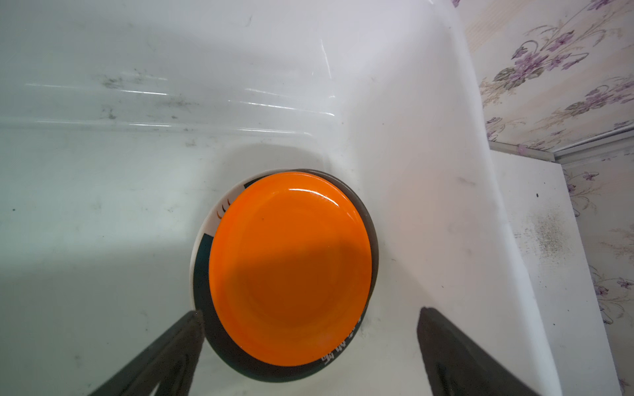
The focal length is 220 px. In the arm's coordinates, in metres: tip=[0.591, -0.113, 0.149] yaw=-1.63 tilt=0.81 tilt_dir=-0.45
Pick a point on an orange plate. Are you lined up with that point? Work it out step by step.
Orange plate: at (289, 268)
Spot straight below the gripper: (267, 291)
Error right in the picture ~ 0.019 m
Error up in the picture ~ 0.017 m
Picture right, in the arm's axes = (cos(yaw), sin(yaw)) = (cos(-1.63), sin(-1.63)) = (-0.059, -0.998)
Picture up, in the arm's axes = (-sin(yaw), cos(yaw)) = (0.998, -0.059)
Move = error right * picture right + error up * picture up = 0.019 * (-0.059, -0.998) + 0.017 * (0.998, -0.059) = (0.016, -0.020) m
Target = tip + move = (0.591, -0.113) + (0.016, -0.020) = (0.607, -0.133) m
Length of the move = sqrt(0.016**2 + (-0.020)**2) = 0.026 m
Lined up (within 0.02 m)? 0.026 >= 0.02, so no
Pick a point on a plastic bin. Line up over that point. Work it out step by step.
Plastic bin: at (411, 137)
Spot straight below the gripper: (267, 291)
Error right in the picture ~ 0.112 m
Error up in the picture ~ 0.125 m
Picture right, in the arm's axes = (cos(yaw), sin(yaw)) = (cos(-1.63), sin(-1.63)) = (-0.059, -0.998)
Picture up, in the arm's axes = (-sin(yaw), cos(yaw)) = (0.998, -0.059)
Move = error right * picture right + error up * picture up = 0.112 * (-0.059, -0.998) + 0.125 * (0.998, -0.059) = (0.118, -0.119) m
Target = tip + move = (0.591, -0.113) + (0.118, -0.119) = (0.709, -0.232) m
Length of the move = sqrt(0.118**2 + (-0.119)**2) = 0.168 m
Lined up before moving (within 0.02 m)? 0.168 >= 0.02, so no
